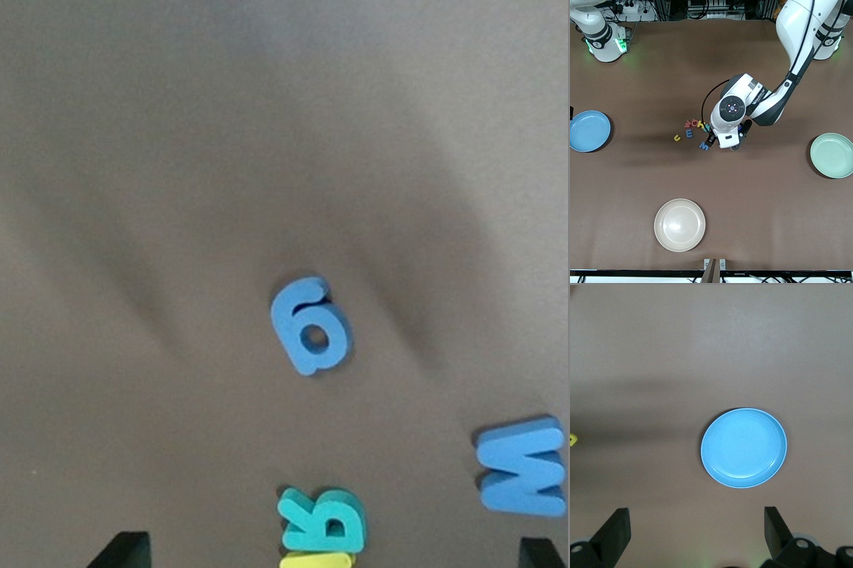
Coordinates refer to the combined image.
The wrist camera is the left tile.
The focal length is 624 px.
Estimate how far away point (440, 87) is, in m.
0.19
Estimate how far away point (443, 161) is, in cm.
20.2
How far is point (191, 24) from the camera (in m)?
0.20
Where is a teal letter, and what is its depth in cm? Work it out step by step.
Pixel: (321, 522)
Edge pixels: (286, 521), (365, 521)
Size in pixels = 365 − 286 = 79 px
Actual size ≈ 3.3 cm
Depth = focal length × actual size / size in pixels = 624 × 3.3 / 79 = 26.1 cm
